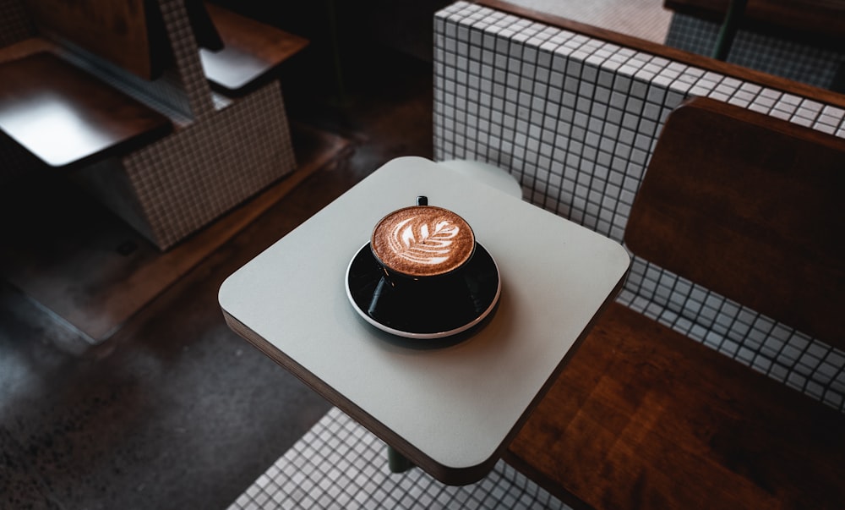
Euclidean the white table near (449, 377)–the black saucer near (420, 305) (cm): 7.6
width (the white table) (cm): 36.0
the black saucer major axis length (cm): 14.6
